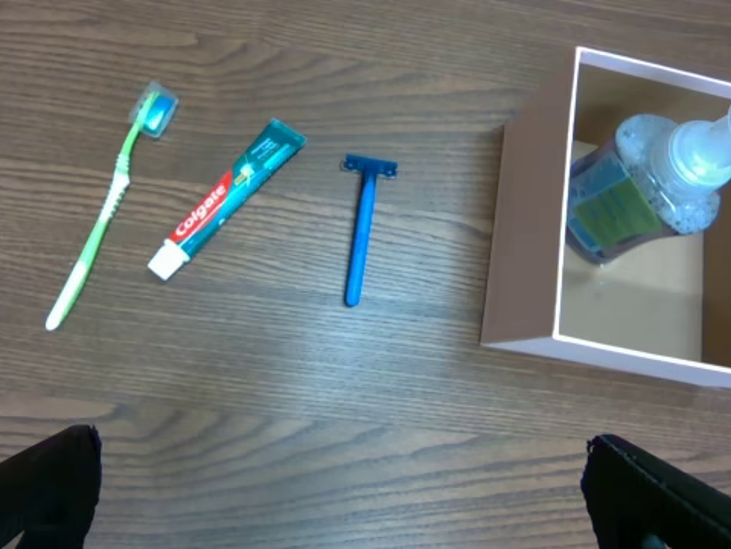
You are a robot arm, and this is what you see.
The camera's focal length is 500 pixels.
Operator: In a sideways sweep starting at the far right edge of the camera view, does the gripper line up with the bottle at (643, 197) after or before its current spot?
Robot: Before.
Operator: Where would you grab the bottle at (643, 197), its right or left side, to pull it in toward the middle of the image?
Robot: Left.
